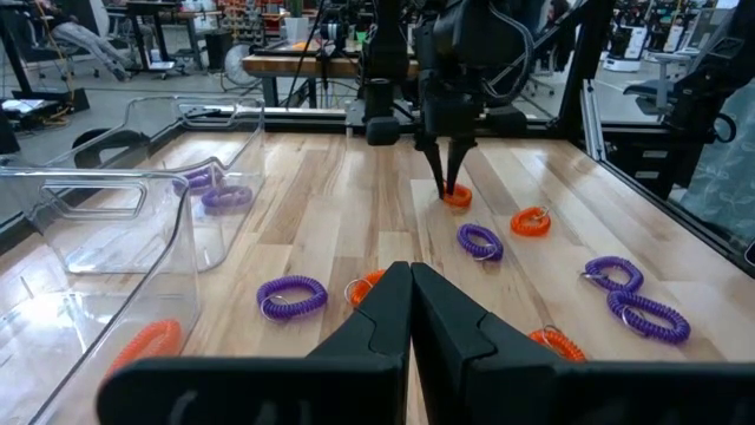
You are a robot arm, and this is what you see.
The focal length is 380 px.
How much more must the gripper move forward for its fingers to be level with the purple coil at pixel x=281, y=312 in meters? Answer in JSON.
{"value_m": 0.154}
Compute the distance from the fingertips to the orange coil at pixel x=531, y=222. Give it in meters. Answer in JSON.
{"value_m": 0.357}
Which side of the fingers is the purple coil at pixel x=281, y=312 on, and how far over in meters? Answer in JSON. Positive means right.
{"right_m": -0.087}
